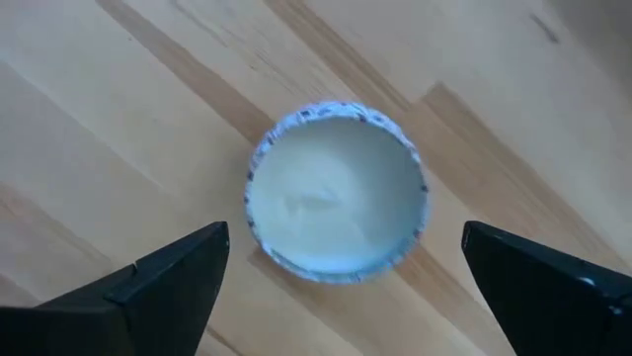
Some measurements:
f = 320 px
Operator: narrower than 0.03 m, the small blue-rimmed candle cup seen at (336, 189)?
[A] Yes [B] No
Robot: [B] No
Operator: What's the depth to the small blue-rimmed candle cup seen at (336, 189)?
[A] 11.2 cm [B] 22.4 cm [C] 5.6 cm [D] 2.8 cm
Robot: [A] 11.2 cm
